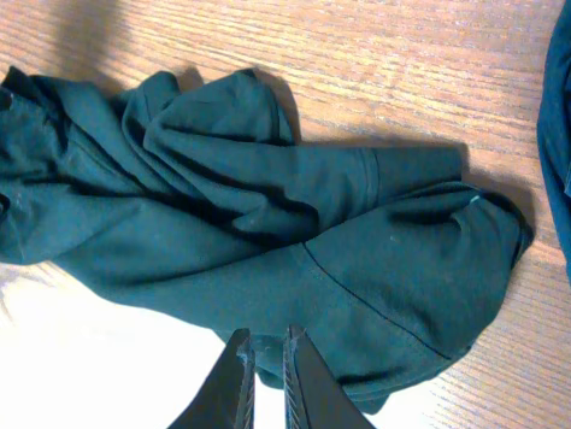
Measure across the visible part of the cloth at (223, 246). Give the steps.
Physical size: about 18.6 cm
Edge pixels: (194, 323), (278, 104)
Size in pixels = sqrt((278 - 194)^2 + (323 - 104)^2) = 235 px
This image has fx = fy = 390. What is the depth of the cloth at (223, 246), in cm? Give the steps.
Depth = focal length * physical size / size in pixels = 390 * 18.6 / 235 = 30.9 cm
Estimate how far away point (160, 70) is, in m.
0.38
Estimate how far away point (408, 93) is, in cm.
28.6
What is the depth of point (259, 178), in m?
0.31
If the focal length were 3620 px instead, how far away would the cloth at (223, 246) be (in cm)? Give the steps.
Depth = focal length * physical size / size in pixels = 3620 * 18.6 / 235 = 286.5 cm
